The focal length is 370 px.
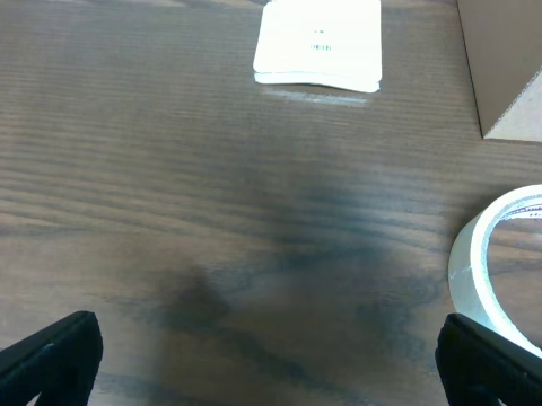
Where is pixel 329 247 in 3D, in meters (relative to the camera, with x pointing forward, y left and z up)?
(0.188, -0.030, -0.023)

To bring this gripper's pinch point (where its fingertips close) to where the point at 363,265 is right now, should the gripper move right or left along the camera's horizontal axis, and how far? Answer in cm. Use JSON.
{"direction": "right", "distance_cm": 4.8}

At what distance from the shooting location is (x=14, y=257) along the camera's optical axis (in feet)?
0.616

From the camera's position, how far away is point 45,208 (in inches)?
7.87

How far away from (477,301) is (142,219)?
0.162m

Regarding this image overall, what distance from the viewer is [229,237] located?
191mm

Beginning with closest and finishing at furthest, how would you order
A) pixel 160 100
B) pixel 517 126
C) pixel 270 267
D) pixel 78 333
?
1. pixel 78 333
2. pixel 270 267
3. pixel 517 126
4. pixel 160 100

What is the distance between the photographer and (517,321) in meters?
0.171

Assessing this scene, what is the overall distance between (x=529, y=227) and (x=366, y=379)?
0.383 feet

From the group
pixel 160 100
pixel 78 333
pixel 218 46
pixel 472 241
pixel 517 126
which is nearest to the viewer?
pixel 78 333

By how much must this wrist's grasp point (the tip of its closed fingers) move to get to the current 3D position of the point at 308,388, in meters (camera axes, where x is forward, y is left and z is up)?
(0.065, -0.019, -0.048)

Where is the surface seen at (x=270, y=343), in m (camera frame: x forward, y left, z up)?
(0.168, 0.000, -0.065)

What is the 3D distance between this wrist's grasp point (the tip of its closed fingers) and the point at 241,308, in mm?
83

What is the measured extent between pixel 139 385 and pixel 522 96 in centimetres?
23.1

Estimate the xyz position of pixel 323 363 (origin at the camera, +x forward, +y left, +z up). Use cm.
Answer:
(16.5, -2.3, -7.2)

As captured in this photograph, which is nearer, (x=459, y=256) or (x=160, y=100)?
(x=459, y=256)

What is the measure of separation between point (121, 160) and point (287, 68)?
0.379 ft

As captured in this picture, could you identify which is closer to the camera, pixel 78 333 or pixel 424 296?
pixel 78 333

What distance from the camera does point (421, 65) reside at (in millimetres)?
242

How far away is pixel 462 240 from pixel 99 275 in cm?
17.8

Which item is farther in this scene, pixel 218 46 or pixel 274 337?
pixel 218 46

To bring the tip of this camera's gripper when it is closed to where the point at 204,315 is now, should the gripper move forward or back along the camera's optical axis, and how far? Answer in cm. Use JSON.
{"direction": "forward", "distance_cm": 7.9}

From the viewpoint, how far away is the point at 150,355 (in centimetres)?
16.6

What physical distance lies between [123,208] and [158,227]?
0.078 ft

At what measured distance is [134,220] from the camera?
0.644 feet

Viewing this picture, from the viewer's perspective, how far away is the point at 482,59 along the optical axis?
0.735 feet

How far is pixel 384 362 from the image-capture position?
16.4 centimetres
